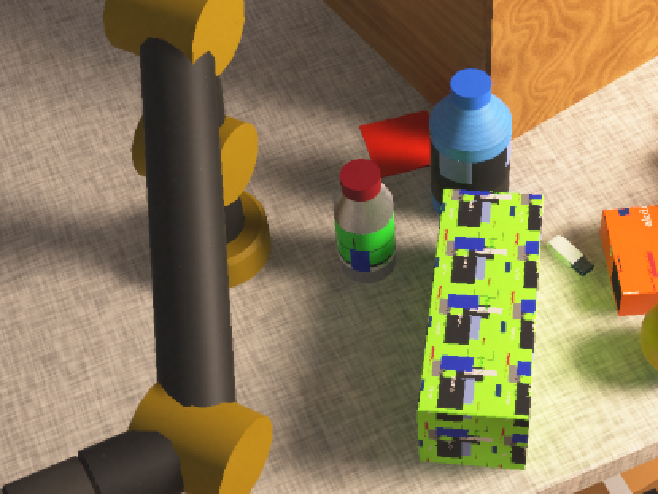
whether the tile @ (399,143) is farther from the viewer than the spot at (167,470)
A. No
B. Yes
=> B
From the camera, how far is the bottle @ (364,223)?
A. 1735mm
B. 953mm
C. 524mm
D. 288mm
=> B
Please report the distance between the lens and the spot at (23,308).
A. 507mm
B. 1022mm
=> B
